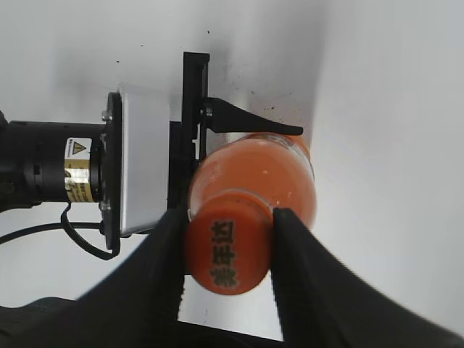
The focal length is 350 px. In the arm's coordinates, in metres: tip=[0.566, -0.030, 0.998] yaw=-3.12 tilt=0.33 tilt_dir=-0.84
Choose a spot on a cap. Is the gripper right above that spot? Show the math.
Cap: at (226, 250)
Spot straight below the gripper: (230, 235)
Gap right in the image: about 0.002 m
Gap up in the image: about 0.002 m
Image right, in the arm's axes = (cos(yaw), sin(yaw)) = (cos(-3.12), sin(-3.12)) = (-1.000, -0.022)
Image up, in the arm's axes = (-sin(yaw), cos(yaw)) = (0.022, -1.000)
Move = gap right * image right + gap up * image up = 0.002 * (-1.000, -0.022) + 0.002 * (0.022, -1.000) = (-0.002, -0.002) m
Target = tip + move = (0.566, -0.030) + (-0.002, -0.002) = (0.564, -0.032) m
Distance to move = sqrt((-0.002)^2 + (-0.002)^2) = 0.003 m
Lined up (within 0.02 m)? 0.003 < 0.02, so yes
